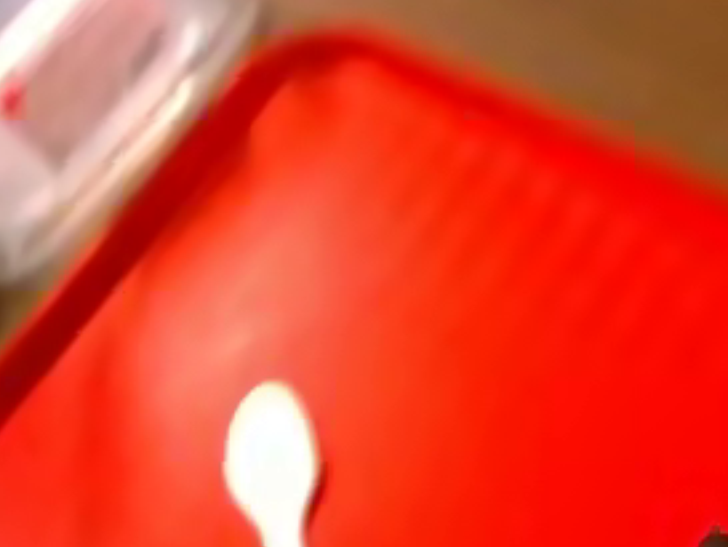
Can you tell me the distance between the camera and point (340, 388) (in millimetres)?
338

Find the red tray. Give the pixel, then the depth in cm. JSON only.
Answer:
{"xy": [612, 313], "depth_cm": 33.2}

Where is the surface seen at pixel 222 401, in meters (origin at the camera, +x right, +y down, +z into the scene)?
(-0.057, 0.051, 0.343)

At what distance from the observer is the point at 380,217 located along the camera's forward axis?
1.187ft

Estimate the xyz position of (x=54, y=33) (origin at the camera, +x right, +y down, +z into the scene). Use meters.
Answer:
(-0.114, -0.088, 0.306)

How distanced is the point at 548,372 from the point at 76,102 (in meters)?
0.21

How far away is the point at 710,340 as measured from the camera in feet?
1.06

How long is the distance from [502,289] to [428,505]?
0.286 ft

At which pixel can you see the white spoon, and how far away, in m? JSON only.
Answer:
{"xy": [292, 526], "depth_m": 0.321}

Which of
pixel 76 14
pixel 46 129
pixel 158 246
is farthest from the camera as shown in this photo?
pixel 158 246

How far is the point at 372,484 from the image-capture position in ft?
1.06

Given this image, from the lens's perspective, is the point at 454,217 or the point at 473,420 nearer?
the point at 473,420

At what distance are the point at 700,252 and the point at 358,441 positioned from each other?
0.480 feet

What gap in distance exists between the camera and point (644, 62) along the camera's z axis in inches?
14.65

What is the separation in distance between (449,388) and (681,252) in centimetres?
10.1

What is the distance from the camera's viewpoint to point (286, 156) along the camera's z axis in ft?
1.25

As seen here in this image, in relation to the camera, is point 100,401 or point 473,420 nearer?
point 473,420

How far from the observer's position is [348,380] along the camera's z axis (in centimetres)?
33.9

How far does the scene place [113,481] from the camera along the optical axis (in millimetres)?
338
